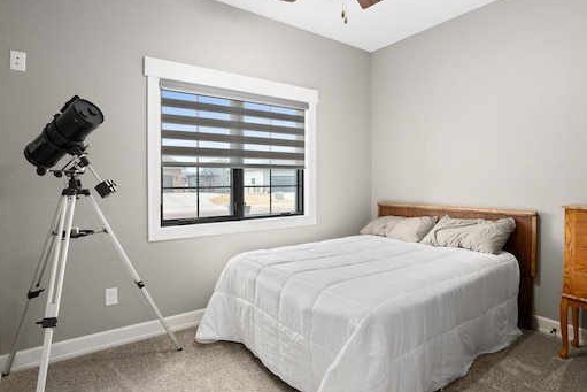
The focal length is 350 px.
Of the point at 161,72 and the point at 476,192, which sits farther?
the point at 476,192

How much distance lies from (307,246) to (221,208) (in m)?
0.90

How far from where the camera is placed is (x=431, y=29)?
3556mm

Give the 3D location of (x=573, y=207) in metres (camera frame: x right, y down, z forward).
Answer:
(1.83, 0.07, 2.31)

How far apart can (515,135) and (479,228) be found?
853 mm

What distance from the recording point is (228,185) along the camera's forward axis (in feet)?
10.8

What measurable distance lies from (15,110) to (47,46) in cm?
48

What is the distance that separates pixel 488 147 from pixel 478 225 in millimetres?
749

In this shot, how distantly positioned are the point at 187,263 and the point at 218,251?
0.29m

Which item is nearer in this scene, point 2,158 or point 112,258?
point 2,158

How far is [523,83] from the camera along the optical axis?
2.90 m

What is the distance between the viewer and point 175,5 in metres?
2.83

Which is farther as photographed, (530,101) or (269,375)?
(530,101)

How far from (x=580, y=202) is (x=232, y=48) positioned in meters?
3.03

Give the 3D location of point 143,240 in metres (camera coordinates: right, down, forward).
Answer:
(-1.15, 0.34, 2.72)

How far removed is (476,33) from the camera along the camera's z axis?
321cm

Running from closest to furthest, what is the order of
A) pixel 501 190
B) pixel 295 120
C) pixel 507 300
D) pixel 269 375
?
pixel 269 375, pixel 507 300, pixel 501 190, pixel 295 120

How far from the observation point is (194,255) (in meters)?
2.97

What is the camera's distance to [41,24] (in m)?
2.32

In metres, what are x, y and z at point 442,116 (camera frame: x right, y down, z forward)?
(1.47, -0.78, 3.49)

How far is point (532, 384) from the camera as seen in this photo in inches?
80.2

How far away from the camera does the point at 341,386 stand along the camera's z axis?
1598mm

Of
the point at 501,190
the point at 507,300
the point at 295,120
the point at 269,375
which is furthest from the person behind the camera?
the point at 295,120
